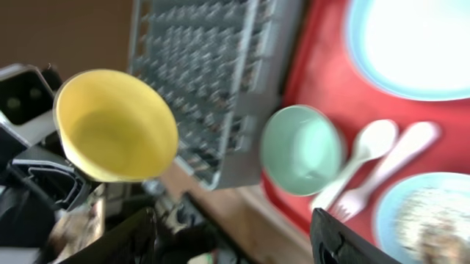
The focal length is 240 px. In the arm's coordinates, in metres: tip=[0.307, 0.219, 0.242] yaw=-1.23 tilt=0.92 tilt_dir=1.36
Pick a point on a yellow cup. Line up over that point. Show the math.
Yellow cup: at (116, 124)
Spot straight below the gripper: (400, 164)
Gap right in the picture: about -0.118 m
Gap up in the picture: about 0.040 m
Picture right, in the arm's axes = (cos(yaw), sin(yaw)) = (cos(-1.23), sin(-1.23)) = (0.334, -0.942)
Picture up, in the arm's axes = (-sin(yaw), cos(yaw)) = (0.942, 0.334)
Move = gap right * picture right + gap up * picture up = -0.118 * (0.334, -0.942) + 0.040 * (0.942, 0.334) = (-0.002, 0.125) m
Goal = tip + move = (0.307, 0.219) + (-0.002, 0.125) = (0.305, 0.344) m
Distance to move = sqrt((-0.002)^2 + 0.125^2) = 0.125 m
Lined up already (within 0.02 m)? 0.125 >= 0.02, so no
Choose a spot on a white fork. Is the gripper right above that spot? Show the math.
White fork: at (421, 133)
Spot straight below the gripper: (400, 164)
Gap right in the picture: about 0.020 m
Gap up in the picture: about 0.034 m
Picture right, in the arm's axes = (cos(yaw), sin(yaw)) = (cos(-1.23), sin(-1.23)) = (0.334, -0.942)
Picture up, in the arm's axes = (-sin(yaw), cos(yaw)) = (0.942, 0.334)
Move = gap right * picture right + gap up * picture up = 0.020 * (0.334, -0.942) + 0.034 * (0.942, 0.334) = (0.039, -0.007) m
Goal = tip + move = (0.307, 0.219) + (0.039, -0.007) = (0.346, 0.212) m
Distance to move = sqrt(0.039^2 + (-0.007)^2) = 0.040 m
Lined up (within 0.02 m)? 0.040 >= 0.02, so no
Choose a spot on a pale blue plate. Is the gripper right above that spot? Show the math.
Pale blue plate: at (454, 182)
Spot straight below the gripper: (400, 164)
Gap right in the picture: about 0.046 m
Gap up in the picture: about -0.009 m
Picture right, in the arm's axes = (cos(yaw), sin(yaw)) = (cos(-1.23), sin(-1.23)) = (0.334, -0.942)
Picture up, in the arm's axes = (-sin(yaw), cos(yaw)) = (0.942, 0.334)
Move = gap right * picture right + gap up * picture up = 0.046 * (0.334, -0.942) + (-0.009) * (0.942, 0.334) = (0.007, -0.046) m
Goal = tip + move = (0.307, 0.219) + (0.007, -0.046) = (0.314, 0.173) m
Distance to move = sqrt(0.007^2 + (-0.046)^2) = 0.047 m
Lined up (within 0.02 m)? 0.047 >= 0.02, so no
